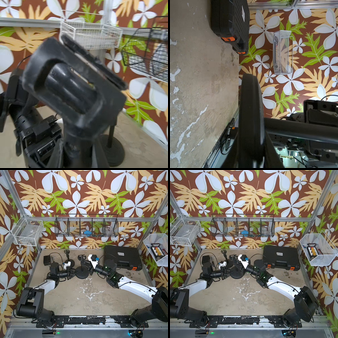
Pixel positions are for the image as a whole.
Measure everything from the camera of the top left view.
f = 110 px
[request] I'd like the distance from the camera to the pole at pixel 76,154. A rough figure will do.
[reply] 7 centimeters
